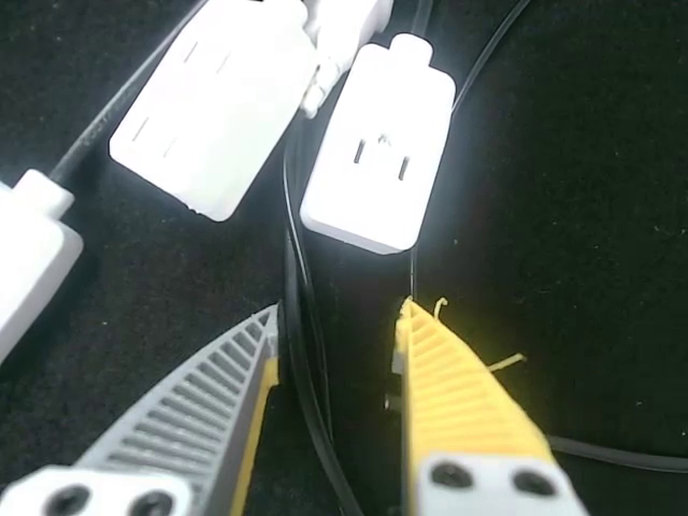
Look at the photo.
**Suppose the right side of the image were blacked out. Would the white rectangular plastic outlet socket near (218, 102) be hidden?**
no

**Which way does the white rectangular plastic outlet socket travel if it's shoved outward, away from the photo's middle, left or right?**
left

